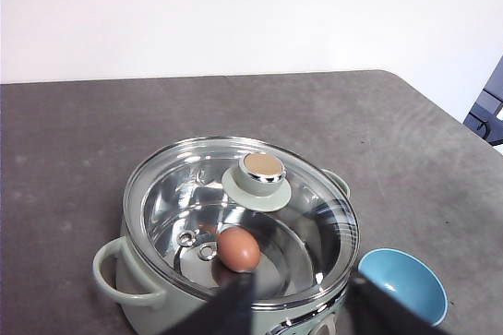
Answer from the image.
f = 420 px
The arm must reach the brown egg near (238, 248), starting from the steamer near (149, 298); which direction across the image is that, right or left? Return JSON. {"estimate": "right"}
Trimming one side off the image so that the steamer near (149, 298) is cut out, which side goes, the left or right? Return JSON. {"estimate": "left"}
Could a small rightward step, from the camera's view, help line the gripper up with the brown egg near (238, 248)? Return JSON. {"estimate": "no"}
